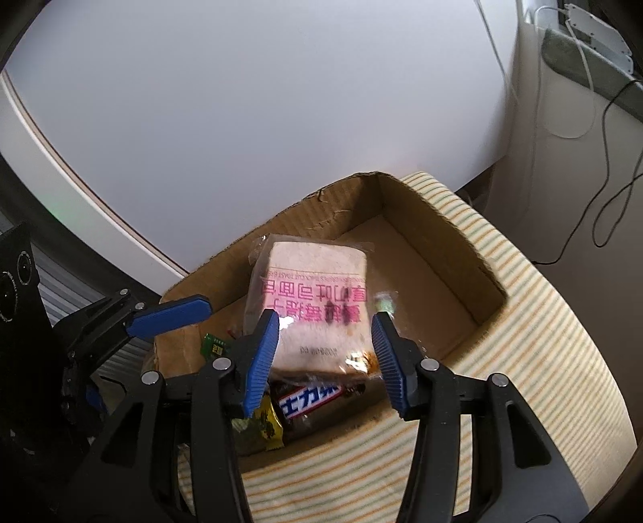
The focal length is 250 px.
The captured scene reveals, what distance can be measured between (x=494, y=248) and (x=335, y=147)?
7.43 inches

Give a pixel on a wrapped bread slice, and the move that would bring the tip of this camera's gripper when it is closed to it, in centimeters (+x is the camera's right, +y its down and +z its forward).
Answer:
(314, 305), offset (-0.7, -0.2, 3.5)

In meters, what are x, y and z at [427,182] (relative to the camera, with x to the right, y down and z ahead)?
(0.125, -0.085, 0.267)

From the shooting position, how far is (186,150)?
16.4 cm

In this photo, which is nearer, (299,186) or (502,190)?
(299,186)

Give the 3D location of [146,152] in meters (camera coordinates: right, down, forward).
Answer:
(-0.137, -0.079, 0.145)

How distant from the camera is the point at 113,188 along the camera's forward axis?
0.475 feet

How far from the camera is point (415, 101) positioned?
9.14 inches

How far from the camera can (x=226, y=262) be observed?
0.22 meters

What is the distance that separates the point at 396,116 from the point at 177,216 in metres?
0.25

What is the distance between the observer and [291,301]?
163 millimetres

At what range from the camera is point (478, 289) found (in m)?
0.15

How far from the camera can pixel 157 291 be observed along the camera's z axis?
0.23 metres

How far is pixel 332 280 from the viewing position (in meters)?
0.18

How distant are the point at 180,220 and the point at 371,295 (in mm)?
187

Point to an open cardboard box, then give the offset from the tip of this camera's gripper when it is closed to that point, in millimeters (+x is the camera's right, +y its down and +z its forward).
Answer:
(442, 257), offset (97, -33, 56)

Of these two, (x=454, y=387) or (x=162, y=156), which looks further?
(x=162, y=156)

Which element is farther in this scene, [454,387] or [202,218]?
[202,218]

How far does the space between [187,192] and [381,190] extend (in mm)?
179

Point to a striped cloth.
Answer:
(542,362)
